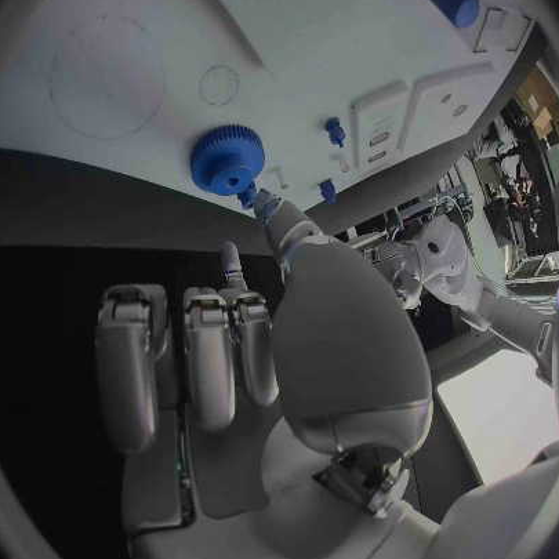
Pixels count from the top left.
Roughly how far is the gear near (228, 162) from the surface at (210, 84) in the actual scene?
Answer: 1.8 inches
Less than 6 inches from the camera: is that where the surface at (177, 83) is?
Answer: Yep
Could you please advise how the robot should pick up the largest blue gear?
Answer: Please grip it gently on opposite sides of its rim and lift it straight off the surface.
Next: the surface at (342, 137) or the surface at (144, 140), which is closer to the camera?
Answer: The surface at (144, 140)
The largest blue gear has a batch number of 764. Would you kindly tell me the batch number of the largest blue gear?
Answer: The batch number of the largest blue gear is 764.
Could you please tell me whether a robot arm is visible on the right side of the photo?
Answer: Yes, a robot arm is visible on the right side.
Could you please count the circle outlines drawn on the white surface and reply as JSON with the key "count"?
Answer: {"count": 2}
